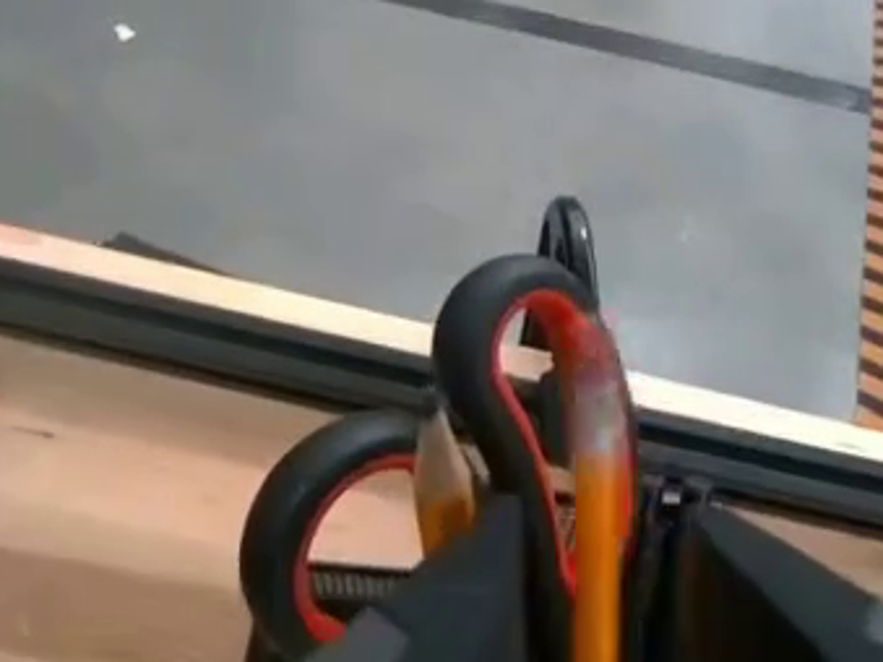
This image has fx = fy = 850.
Query: please estimate depth for the orange pencil @ 589,561
Result: Approximately 11 centimetres.
Query: left/right + up/down from the gripper's centerline to the scissors @ 459,407
Result: 2 centimetres left and 1 centimetre up.
Query: Please estimate how far the scissors @ 459,407 lies ahead of the gripper tips along its pointing axis.
Result: Approximately 1 centimetre.
